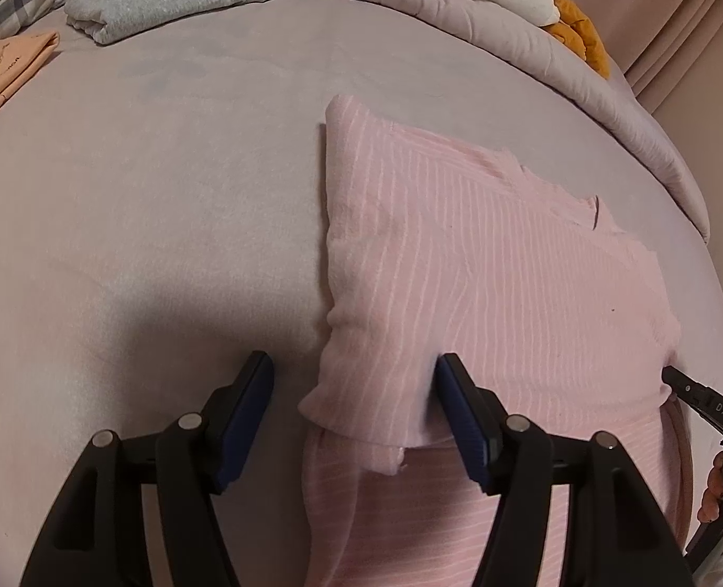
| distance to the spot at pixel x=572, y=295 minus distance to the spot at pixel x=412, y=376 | 74 mm |
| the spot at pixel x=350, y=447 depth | 89 mm |
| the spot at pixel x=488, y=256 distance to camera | 156 mm |
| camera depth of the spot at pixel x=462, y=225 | 160 mm |
